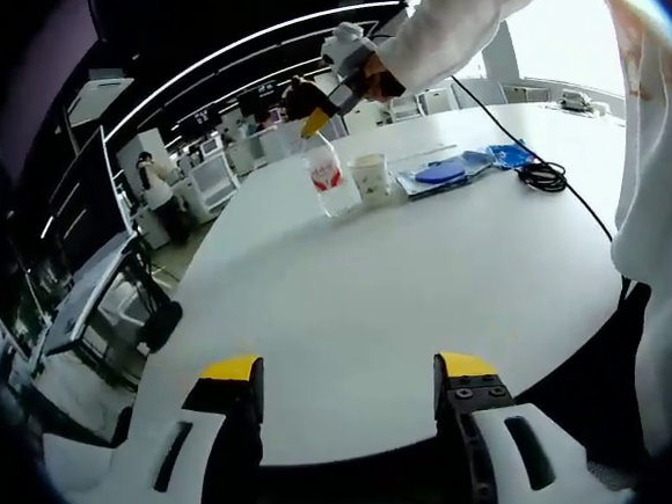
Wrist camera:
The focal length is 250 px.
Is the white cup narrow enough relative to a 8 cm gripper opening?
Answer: yes
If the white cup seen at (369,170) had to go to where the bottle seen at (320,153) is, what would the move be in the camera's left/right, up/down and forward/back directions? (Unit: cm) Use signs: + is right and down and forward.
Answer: (-7.5, -2.1, -2.4)
